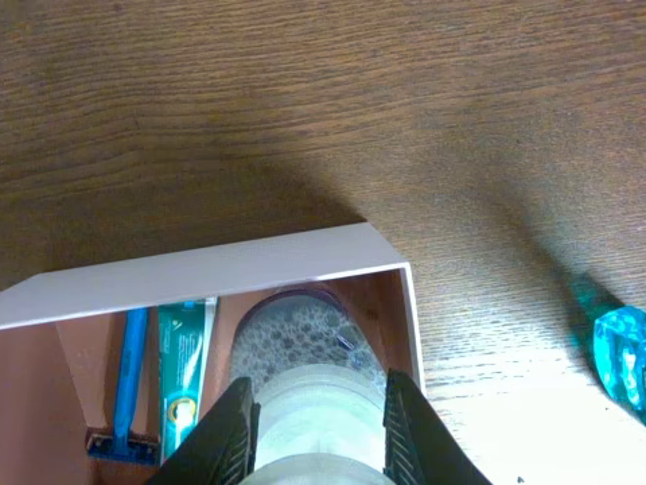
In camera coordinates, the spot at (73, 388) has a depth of 256 millimeters.
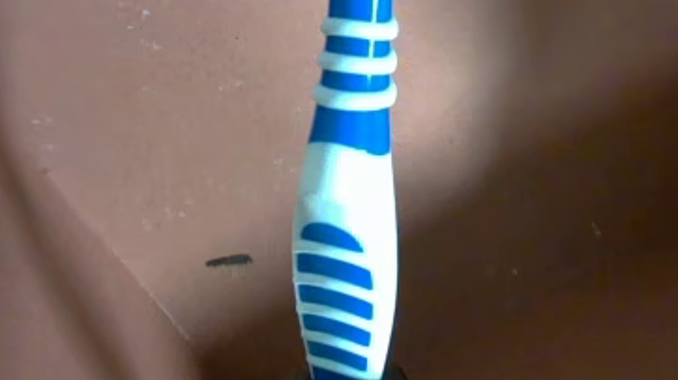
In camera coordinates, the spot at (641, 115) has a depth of 187 millimeters.
